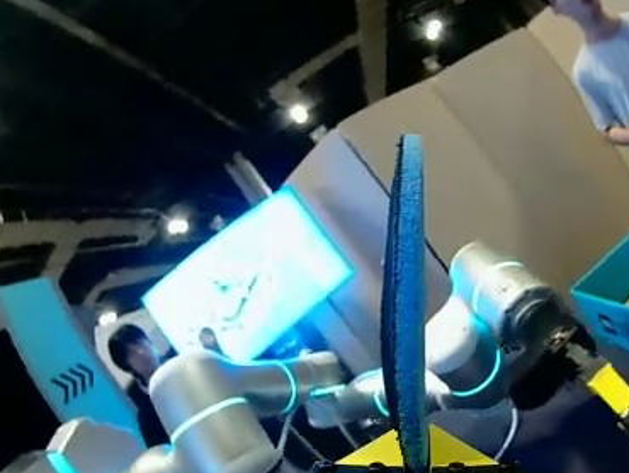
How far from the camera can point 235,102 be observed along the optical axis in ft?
14.668

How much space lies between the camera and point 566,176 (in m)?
1.803

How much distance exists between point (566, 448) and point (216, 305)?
5.664 feet

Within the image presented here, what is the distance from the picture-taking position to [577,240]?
1.778m

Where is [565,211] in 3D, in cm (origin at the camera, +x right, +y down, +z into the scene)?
(150.5, -20.8, 180.5)

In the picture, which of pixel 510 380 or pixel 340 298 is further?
pixel 340 298

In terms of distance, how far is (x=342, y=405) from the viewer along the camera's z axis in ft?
2.032

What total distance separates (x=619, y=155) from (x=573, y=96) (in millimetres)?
514

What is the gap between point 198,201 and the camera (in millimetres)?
5121

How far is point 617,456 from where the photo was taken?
32.2 centimetres

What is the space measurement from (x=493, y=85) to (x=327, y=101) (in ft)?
10.674

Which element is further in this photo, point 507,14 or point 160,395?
point 507,14

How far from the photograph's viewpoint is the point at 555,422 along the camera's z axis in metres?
0.511

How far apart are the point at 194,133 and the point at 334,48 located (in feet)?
6.895

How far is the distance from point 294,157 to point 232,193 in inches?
41.07

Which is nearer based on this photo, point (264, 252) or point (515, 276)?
point (515, 276)

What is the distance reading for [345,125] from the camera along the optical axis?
6.336 ft

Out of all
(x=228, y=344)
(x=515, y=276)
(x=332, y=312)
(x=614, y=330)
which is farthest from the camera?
(x=332, y=312)

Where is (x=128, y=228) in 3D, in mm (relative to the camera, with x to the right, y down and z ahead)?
(-2870, -227, 4944)

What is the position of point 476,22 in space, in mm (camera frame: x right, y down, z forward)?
(2002, -3182, 4111)

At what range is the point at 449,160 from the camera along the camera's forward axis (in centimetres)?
192.2

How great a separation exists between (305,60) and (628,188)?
401.7cm

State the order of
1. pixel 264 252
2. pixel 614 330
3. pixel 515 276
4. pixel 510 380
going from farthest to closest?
pixel 264 252 → pixel 614 330 → pixel 515 276 → pixel 510 380
